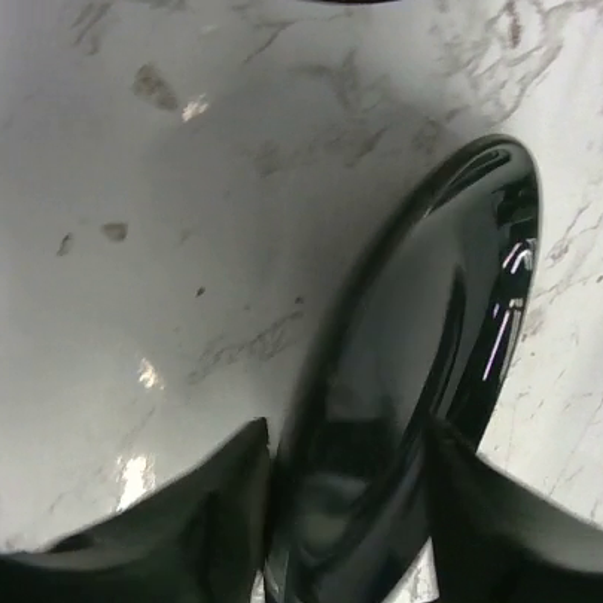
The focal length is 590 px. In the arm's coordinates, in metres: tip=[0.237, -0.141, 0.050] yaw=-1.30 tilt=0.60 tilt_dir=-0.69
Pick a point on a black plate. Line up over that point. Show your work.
Black plate: pixel (417, 341)
Going straight down, the gripper lands at: (277, 356)
Gap right in the picture ≈ 0.038 m
Gap up in the picture ≈ 0.004 m
Picture right, in the arm's axes = (cos(yaw), sin(yaw)) = (cos(-1.30), sin(-1.30)) = (0.267, -0.964)
Picture up, in the arm's axes = (-sin(yaw), cos(yaw)) = (0.964, 0.267)
Move = gap right × picture right + gap up × picture up = 0.038 × (0.267, -0.964) + 0.004 × (0.964, 0.267) = (0.014, -0.036) m
New position = tip + move = (0.237, -0.141) + (0.014, -0.036) = (0.251, -0.177) m
Distance to move = √(0.014² + (-0.036)²) = 0.039 m
Lined up already (within 0.02 m)? 0.039 ≥ 0.02, so no
